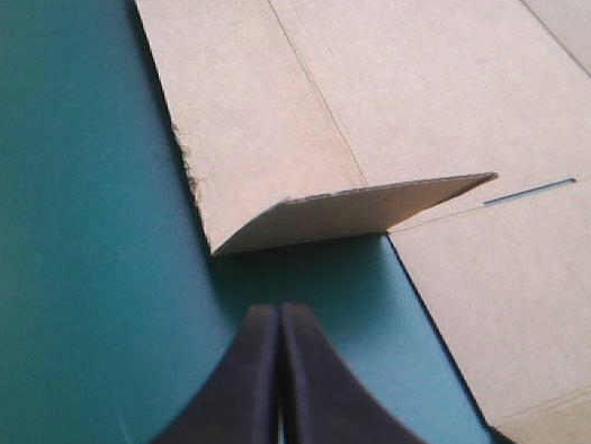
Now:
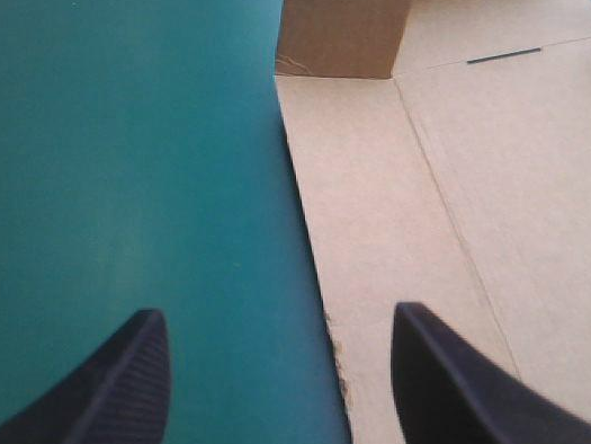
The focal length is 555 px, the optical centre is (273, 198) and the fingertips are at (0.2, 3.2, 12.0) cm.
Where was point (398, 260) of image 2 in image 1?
[247, 83]
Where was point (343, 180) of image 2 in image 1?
[190, 16]
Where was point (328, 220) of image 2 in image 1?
[174, 46]
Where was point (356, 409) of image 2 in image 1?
[206, 201]
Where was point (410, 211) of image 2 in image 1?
[258, 47]
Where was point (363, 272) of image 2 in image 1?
[211, 90]
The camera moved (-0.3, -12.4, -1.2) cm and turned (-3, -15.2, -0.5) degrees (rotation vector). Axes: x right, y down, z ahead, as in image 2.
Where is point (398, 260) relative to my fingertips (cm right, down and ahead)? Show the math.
Same point in image 1: (247, 83)
Lens distortion: small
Corrected for the turn = (247, 83) rotated by (3, 15.2, 0.5) degrees = (398, 49)
Disparity in y = 49 − 260 = -211 px
Pixels from centre = 49 − 198 = -149 px
Depth = (focal length × move down − pixels from centre × move ahead) ÷ disparity = (555 × (-12.4) − (-149) × (-1.2)) ÷ (-211) = (-6882 − 178.8) ÷ (-211) = -7060.8 ÷ (-211) = 33.5 cm
Right of the camera = (x − centre x) × depth ÷ focal length = (398 − 273) × 33.5 ÷ 555 = 7.5 cm
Down from the camera = (y − centre y) × depth ÷ focal length = (260 − 198) × 33.5 ÷ 555 = 3.7 cm
From the fingertips = (right, down, depth) − fingertips = (7.5, 3.7, 33.5) − (0.2, 3.2, 12.0) = (7.3, 0.5, 21.5) cm
Between the fingers? no
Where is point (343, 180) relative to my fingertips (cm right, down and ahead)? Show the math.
Same point in image 1: (190, 16)
Lens distortion: small
Corrected for the turn = (190, 16) rotated by (3, 15.2, 0.5) degrees = (340, -16)
Disparity in y = -16 − 180 = -196 px
Pixels from centre = -16 − 198 = -214 px
Depth = (focal length × move down − pixels from centre × move ahead) ÷ disparity = (555 × (-12.4) − (-214) × (-1.2)) ÷ (-196) = (-6882 − 256.8) ÷ (-196) = -7138.8 ÷ (-196) = 36.4 cm
Right of the camera = (x − centre x) × depth ÷ focal length = (343 − 273) × 36.4 ÷ 555 = 4.6 cm
Down from the camera = (y − centre y) × depth ÷ focal length = (180 − 198) × 36.4 ÷ 555 = -1.2 cm
From the fingertips = (right, down, depth) − fingertips = (4.6, -1.2, 36.4) − (0.2, 3.2, 12.0) = (4.4, -4.4, 24.4) cm
Between the fingers? no
